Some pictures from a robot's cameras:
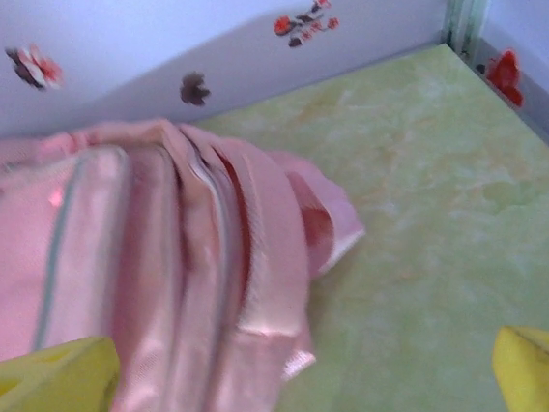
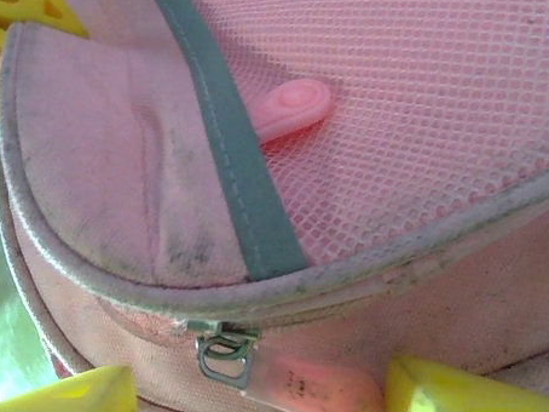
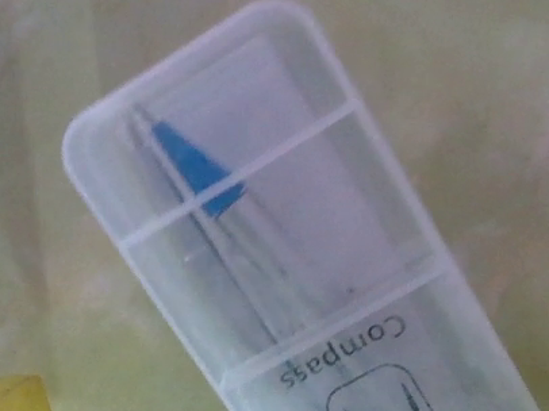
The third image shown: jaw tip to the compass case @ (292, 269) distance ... 2 centimetres
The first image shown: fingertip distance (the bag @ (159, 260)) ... 14 centimetres
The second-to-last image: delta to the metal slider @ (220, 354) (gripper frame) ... 1 centimetre to the left / 1 centimetre up / 0 centimetres back
